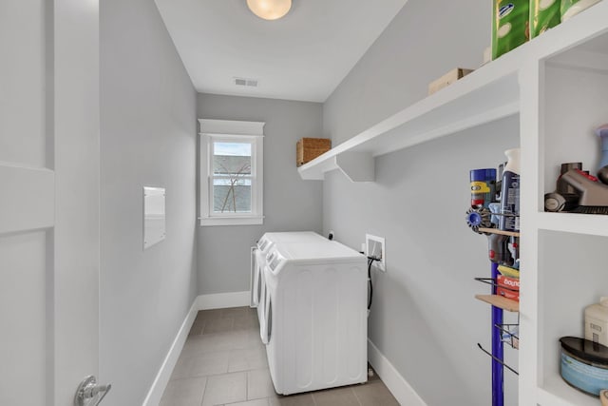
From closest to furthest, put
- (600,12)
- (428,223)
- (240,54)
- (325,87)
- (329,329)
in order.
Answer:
(600,12), (428,223), (329,329), (240,54), (325,87)

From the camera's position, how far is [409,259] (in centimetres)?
167

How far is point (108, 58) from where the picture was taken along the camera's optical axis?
1.15 metres

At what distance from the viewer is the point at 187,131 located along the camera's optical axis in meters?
2.71

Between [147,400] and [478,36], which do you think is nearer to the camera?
[478,36]

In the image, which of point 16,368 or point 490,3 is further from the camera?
point 490,3

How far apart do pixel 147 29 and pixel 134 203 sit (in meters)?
1.06

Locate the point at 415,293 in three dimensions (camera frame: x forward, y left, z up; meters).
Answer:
(1.62, -0.67, -0.54)

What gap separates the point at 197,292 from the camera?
10.6 ft

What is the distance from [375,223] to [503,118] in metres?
1.18

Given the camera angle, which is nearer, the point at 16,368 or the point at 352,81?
the point at 16,368

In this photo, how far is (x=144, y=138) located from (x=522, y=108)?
5.70 ft

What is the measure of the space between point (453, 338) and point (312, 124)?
2.83 meters

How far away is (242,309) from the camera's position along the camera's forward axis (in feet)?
10.7

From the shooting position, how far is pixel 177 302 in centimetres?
232

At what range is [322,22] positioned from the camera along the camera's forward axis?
1.92m

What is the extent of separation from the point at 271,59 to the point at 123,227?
74.6 inches

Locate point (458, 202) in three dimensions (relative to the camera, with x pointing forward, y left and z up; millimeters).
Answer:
(1289, -742, 5)

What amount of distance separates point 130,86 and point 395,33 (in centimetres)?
167

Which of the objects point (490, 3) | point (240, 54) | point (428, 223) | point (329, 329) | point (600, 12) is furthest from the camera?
point (240, 54)

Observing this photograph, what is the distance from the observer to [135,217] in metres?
1.45

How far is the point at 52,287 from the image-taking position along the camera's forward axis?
0.53 m

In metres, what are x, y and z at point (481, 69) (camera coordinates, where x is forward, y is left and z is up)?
(0.71, -0.47, 0.35)
